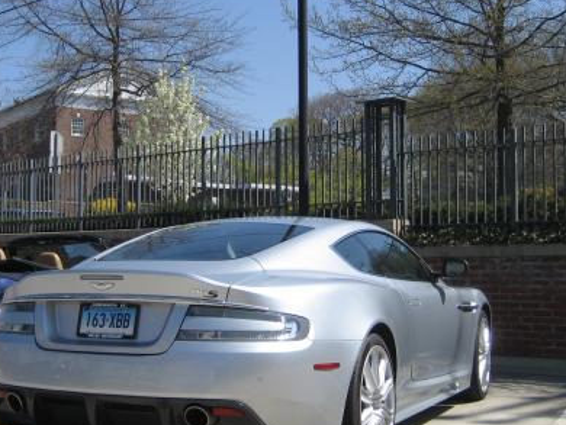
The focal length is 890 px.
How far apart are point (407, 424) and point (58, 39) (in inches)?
759

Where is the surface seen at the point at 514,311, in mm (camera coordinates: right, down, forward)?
(2511, 1074, 9861)

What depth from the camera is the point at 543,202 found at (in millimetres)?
10009

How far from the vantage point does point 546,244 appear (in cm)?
977

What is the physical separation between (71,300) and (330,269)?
1.42m

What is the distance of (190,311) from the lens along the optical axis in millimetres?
4292

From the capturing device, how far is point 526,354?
31.9ft

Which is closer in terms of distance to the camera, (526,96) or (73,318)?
(73,318)

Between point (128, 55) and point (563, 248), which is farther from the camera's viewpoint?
point (128, 55)

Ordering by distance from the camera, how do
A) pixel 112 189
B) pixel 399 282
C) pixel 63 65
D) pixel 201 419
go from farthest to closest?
pixel 63 65 > pixel 112 189 > pixel 399 282 > pixel 201 419

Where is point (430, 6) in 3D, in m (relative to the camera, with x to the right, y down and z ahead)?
(2.45, -3.44, 15.01)

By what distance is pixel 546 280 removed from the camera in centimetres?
969

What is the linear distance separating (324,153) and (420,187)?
1475 millimetres

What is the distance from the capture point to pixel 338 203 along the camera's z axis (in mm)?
11695

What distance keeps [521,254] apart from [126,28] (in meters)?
16.4

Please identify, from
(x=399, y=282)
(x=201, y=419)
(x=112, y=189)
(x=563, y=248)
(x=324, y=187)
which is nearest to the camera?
(x=201, y=419)

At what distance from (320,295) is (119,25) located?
66.6 ft

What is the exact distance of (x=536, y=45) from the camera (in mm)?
14625

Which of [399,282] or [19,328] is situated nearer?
[19,328]

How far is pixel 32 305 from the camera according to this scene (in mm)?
4700

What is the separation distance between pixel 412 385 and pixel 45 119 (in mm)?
22020

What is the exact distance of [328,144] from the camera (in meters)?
11.8

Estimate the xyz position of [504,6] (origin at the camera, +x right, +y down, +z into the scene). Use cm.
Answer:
(356, -333, 1462)
